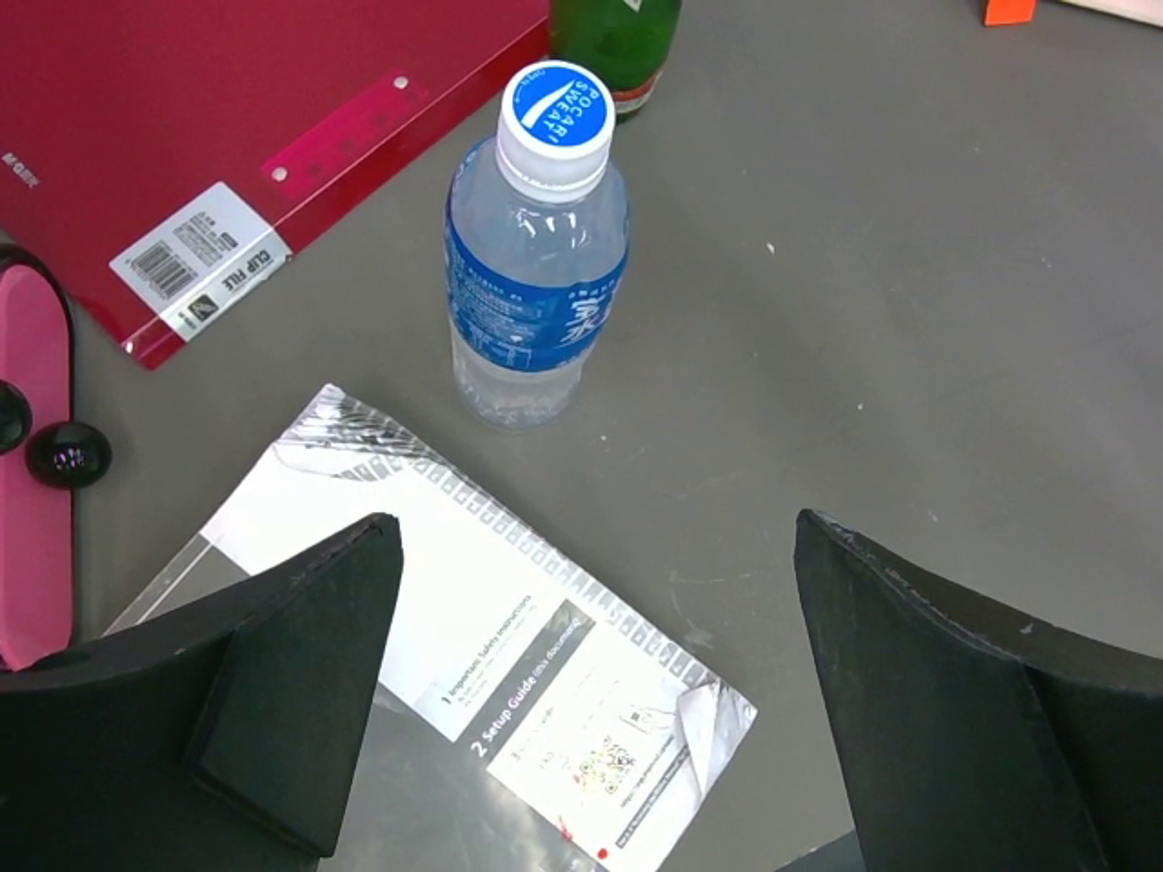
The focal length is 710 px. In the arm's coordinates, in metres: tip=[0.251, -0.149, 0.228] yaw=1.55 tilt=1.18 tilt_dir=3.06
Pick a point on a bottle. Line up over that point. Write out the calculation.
Bottle: at (538, 209)
Going straight down, the gripper lands at: (539, 601)
Offset right in the picture ≈ -0.013 m
Offset up in the picture ≈ 0.093 m
Picture right, in the arm's axes = (cos(yaw), sin(yaw)) = (cos(1.55), sin(1.55)) = (0.021, 1.000)
Picture up, in the arm's axes = (-sin(yaw), cos(yaw)) = (-1.000, 0.021)
Move = offset right × picture right + offset up × picture up = -0.013 × (0.021, 1.000) + 0.093 × (-1.000, 0.021) = (-0.093, -0.011) m
New position = tip + move = (0.251, -0.149) + (-0.093, -0.011) = (0.158, -0.160) m
Length of the move = √((-0.093)² + (-0.011)²) = 0.094 m
Lined up before moving (within 0.02 m)? 0.094 ≥ 0.02, so no
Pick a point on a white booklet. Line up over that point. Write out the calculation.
White booklet: at (538, 682)
Going straight down, the gripper lands at: (539, 601)
Offset right in the picture ≈ 0.001 m
Offset up in the picture ≈ -0.036 m
Picture right, in the arm's axes = (cos(yaw), sin(yaw)) = (cos(1.55), sin(1.55)) = (0.021, 1.000)
Picture up, in the arm's axes = (-sin(yaw), cos(yaw)) = (-1.000, 0.021)
Move = offset right × picture right + offset up × picture up = 0.001 × (0.021, 1.000) + (-0.036) × (-1.000, 0.021) = (0.036, 0.000) m
New position = tip + move = (0.251, -0.149) + (0.036, 0.000) = (0.287, -0.149) m
Length of the move = √(0.036² + 0.000²) = 0.036 m
Lined up before moving (within 0.02 m)? 0.036 ≥ 0.02, so no
